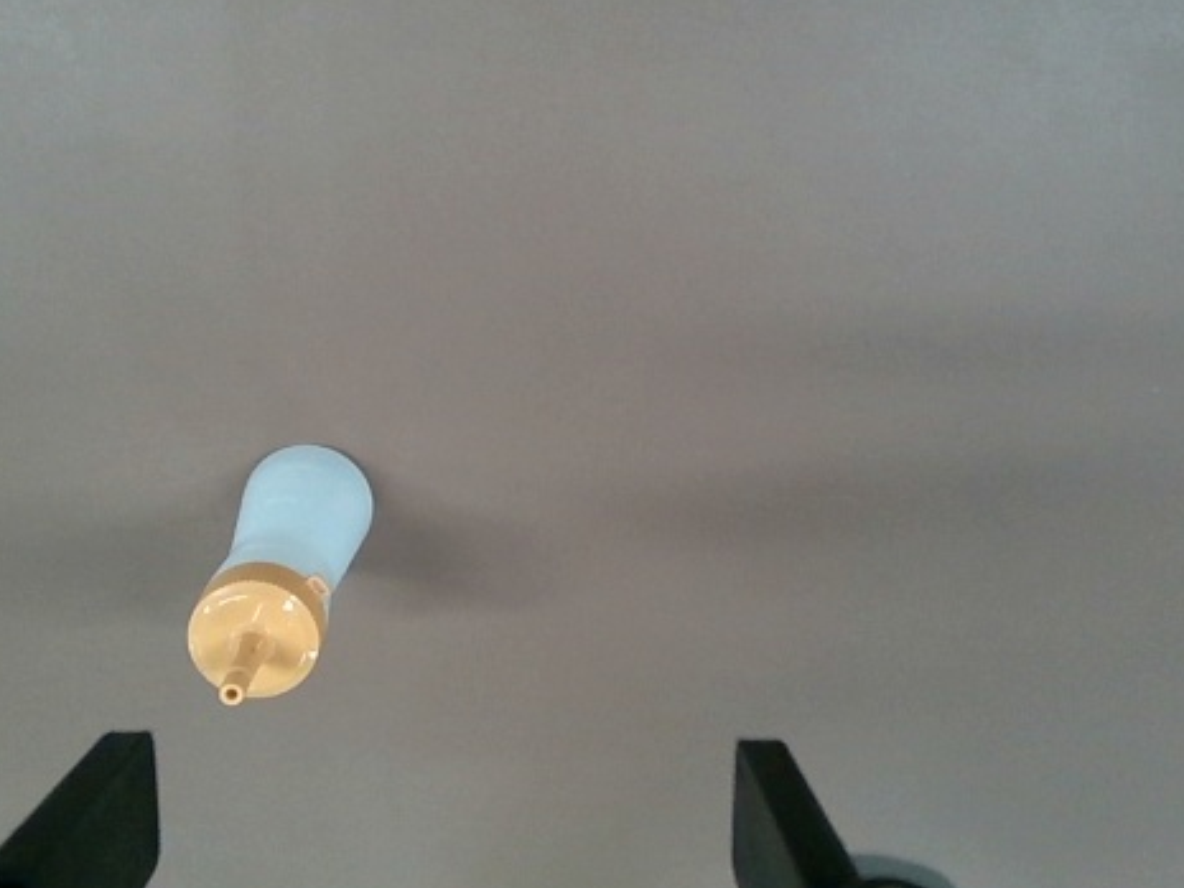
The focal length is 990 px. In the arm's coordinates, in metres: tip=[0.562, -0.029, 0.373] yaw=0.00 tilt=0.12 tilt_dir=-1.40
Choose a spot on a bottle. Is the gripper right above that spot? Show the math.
Bottle: pixel (291, 563)
Going straight down, the gripper lands at: (475, 351)
Gap right in the picture ≈ -0.078 m
Gap up in the picture ≈ -0.065 m
Picture right, in the arm's axes = (cos(yaw), sin(yaw)) = (cos(0.00), sin(0.00)) = (1.000, 0.000)
Picture up, in the arm's axes = (-sin(yaw), cos(yaw)) = (0.000, 1.000)
Move = gap right × picture right + gap up × picture up = -0.078 × (1.000, 0.000) + (-0.065) × (0.000, 1.000) = (-0.078, -0.065) m
Goal = tip + move = (0.562, -0.029) + (-0.078, -0.065) = (0.484, -0.094) m
Length of the move = √((-0.078)² + (-0.065)²) = 0.102 m
Lined up (within 0.02 m)? 0.102 ≥ 0.02, so no
